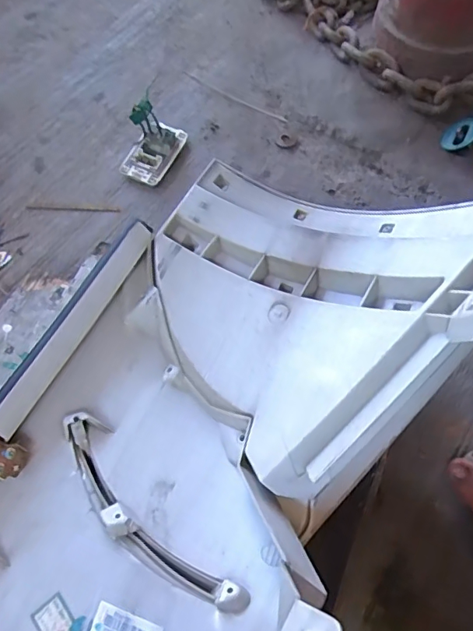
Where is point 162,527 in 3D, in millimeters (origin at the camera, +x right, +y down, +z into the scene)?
(-60, 171, 386)

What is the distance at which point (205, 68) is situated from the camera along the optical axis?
791mm

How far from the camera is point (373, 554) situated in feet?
1.662

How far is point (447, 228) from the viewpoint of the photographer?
18.02 inches

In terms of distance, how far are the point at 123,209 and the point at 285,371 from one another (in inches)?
14.92

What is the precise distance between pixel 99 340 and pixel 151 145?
370mm

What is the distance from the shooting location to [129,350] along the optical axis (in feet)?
1.535

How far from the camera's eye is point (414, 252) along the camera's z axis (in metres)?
0.424

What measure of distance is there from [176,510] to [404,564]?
0.270 meters

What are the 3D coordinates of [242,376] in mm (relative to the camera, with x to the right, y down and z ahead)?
(5, 56, 436)

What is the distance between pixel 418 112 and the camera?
2.350ft

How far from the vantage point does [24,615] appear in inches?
14.18

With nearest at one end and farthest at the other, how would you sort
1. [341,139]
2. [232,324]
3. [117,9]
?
[232,324], [341,139], [117,9]

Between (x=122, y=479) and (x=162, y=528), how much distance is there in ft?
0.177

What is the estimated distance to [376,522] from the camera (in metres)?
0.518

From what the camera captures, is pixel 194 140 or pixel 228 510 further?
pixel 194 140

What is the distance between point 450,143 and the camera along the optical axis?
70.2 cm

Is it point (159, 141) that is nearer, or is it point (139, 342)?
point (139, 342)

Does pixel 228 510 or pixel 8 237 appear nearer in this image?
pixel 228 510

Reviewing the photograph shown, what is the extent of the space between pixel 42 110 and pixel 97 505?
2.035ft

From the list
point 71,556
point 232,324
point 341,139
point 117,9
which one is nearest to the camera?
point 71,556

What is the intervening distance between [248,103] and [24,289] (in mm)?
457

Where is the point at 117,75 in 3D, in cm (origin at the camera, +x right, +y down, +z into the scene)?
(-19.4, -39.2, 78.0)
